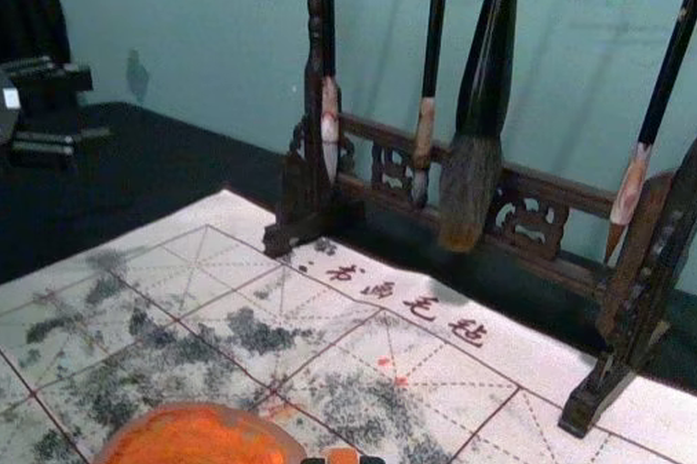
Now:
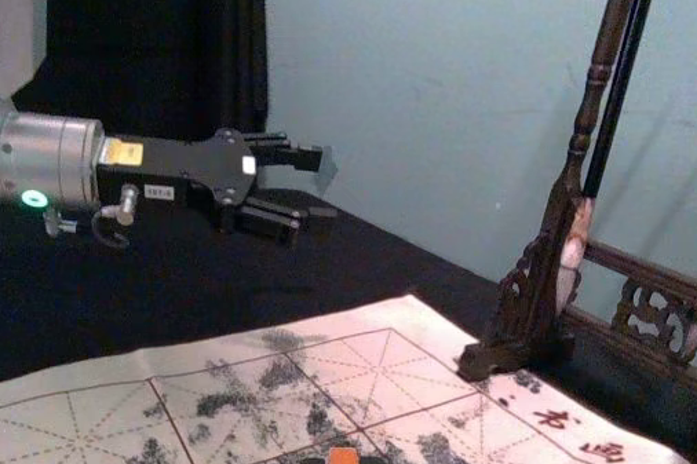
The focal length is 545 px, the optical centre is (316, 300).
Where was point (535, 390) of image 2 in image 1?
[331, 252]
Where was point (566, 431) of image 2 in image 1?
[352, 281]
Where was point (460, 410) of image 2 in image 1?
[265, 284]
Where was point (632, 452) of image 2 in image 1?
[400, 285]
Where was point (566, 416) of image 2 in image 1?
[354, 268]
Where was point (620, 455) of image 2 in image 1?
[390, 290]
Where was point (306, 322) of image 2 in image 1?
[127, 237]
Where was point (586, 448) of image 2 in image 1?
[366, 290]
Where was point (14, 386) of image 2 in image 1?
out of view
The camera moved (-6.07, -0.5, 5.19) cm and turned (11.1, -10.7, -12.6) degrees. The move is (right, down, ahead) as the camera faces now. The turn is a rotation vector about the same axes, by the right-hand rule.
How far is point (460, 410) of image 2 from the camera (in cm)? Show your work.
Match in image 1: (265, 284)
Lens distortion: small
Corrected for the turn = (265, 284) rotated by (-11.1, 10.7, 12.6) degrees = (360, 390)
Disparity in x = 360 - 460 = -100 px
Pixels from centre = 360 - 316 = 44 px
Depth = (focal length * move right - pixels from centre * move ahead) / disparity = (545 * (-6.07) - 44 * 5.19) / (-100) = (-3308.15 - 228.36) / (-100) = -3536.51 / (-100) = 35.4 cm
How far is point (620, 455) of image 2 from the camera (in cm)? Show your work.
Match in image 1: (390, 290)
Lens distortion: small
Corrected for the turn = (390, 290) rotated by (-11.1, 10.7, 12.6) degrees = (488, 427)
Disparity in x = 488 - 620 = -132 px
Pixels from centre = 488 - 316 = 172 px
Depth = (focal length * move right - pixels from centre * move ahead) / disparity = (545 * (-6.07) - 172 * 5.19) / (-132) = (-3308.15 - 892.68) / (-132) = -4200.83 / (-132) = 31.8 cm
